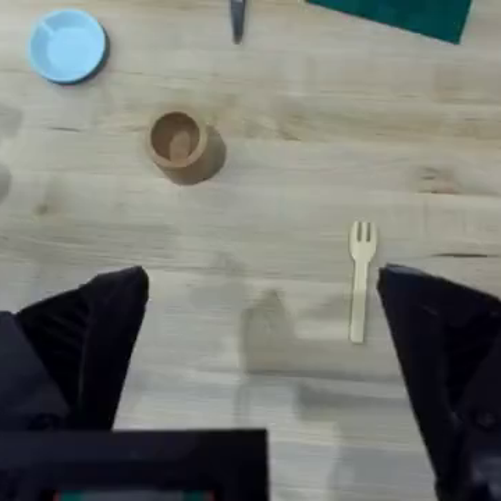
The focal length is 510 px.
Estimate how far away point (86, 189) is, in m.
0.501
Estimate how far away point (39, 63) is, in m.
0.512
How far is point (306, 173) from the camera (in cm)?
49.4
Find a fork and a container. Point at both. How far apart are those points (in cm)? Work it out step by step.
Fork: pixel (359, 279), depth ≈ 47.4 cm
Container: pixel (180, 146), depth ≈ 47.4 cm
Gap in the image plane ≈ 20.8 cm
Depth gap = 47.4 − 47.4 = 0.0 cm
Total distance = √(gap in the image plane² + depth gap²) = √(20.8² + 0.0²) = 20.8 cm
